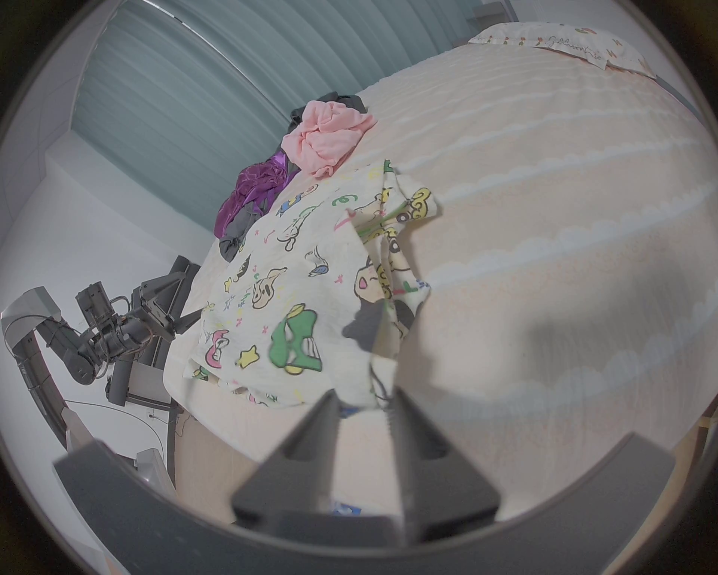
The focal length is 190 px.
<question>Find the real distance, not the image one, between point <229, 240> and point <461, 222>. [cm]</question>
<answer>approx. 44.7 cm</answer>
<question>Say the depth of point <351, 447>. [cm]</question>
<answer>approx. 9.9 cm</answer>
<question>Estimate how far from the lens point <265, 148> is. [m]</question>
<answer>approx. 1.257 m</answer>
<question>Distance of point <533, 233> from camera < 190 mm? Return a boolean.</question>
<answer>true</answer>
